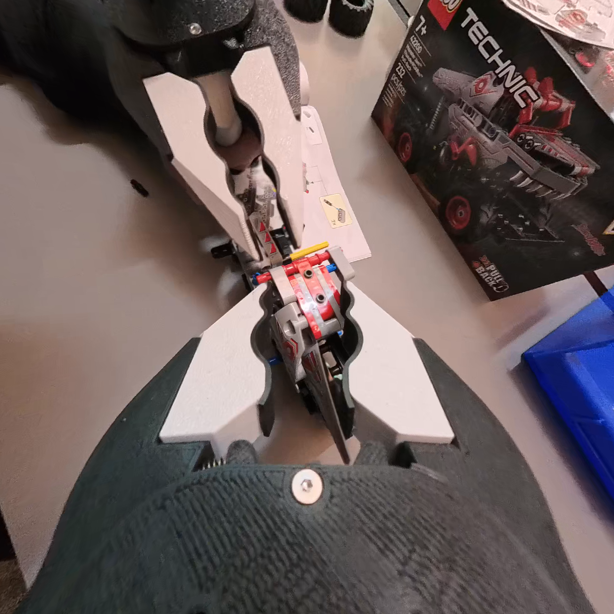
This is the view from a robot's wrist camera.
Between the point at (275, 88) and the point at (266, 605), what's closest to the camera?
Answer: The point at (266, 605).
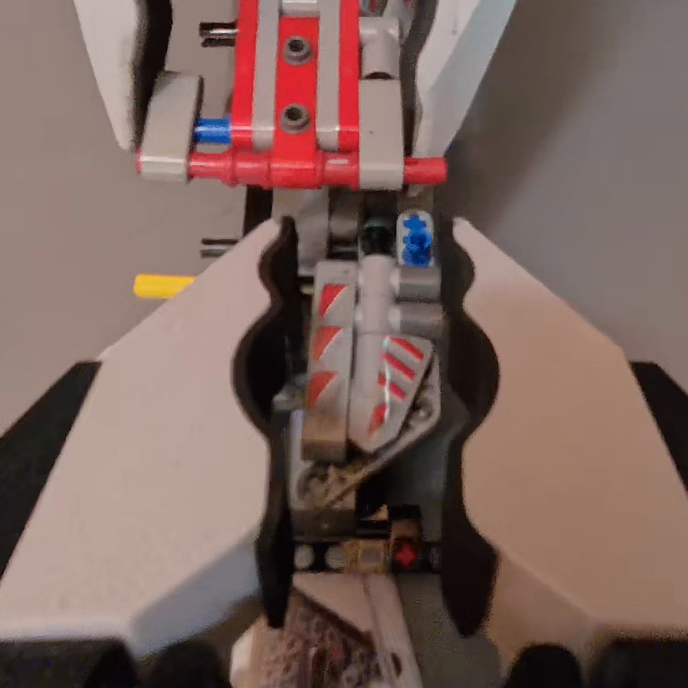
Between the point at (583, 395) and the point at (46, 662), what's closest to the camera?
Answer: The point at (46, 662).
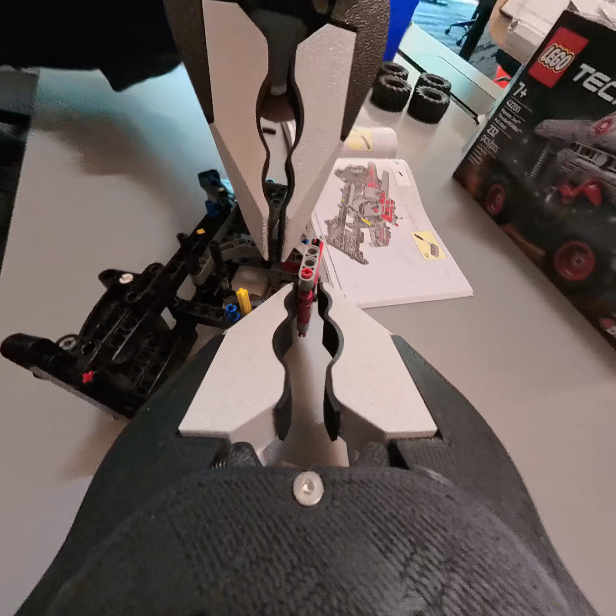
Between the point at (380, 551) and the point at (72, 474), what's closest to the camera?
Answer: The point at (380, 551).
